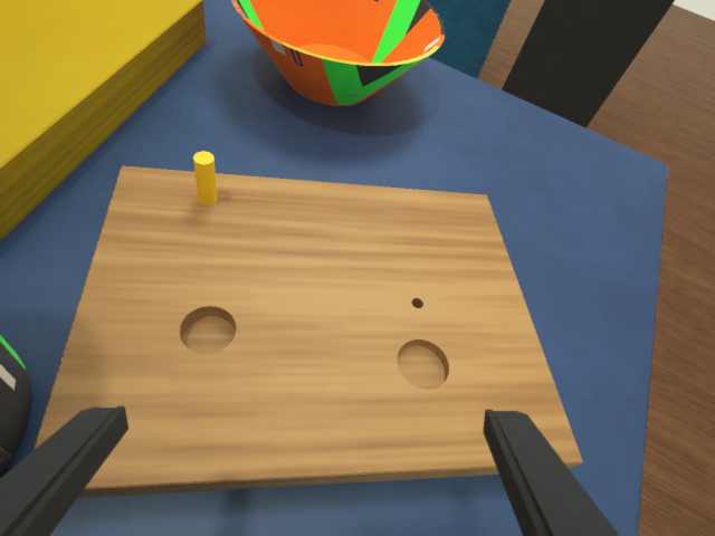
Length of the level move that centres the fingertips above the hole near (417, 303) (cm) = 10
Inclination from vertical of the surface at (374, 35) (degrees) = 36
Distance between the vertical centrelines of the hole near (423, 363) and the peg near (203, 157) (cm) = 12
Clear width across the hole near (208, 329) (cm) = 2
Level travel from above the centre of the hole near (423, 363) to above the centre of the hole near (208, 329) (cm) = 9
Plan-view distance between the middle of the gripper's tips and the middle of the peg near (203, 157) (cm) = 14
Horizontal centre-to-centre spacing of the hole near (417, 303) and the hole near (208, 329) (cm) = 9
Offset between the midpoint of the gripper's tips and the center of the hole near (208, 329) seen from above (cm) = 7
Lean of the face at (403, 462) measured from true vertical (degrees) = 90
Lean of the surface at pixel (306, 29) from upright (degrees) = 36
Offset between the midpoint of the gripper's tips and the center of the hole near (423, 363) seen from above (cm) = 7
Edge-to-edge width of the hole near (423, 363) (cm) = 2
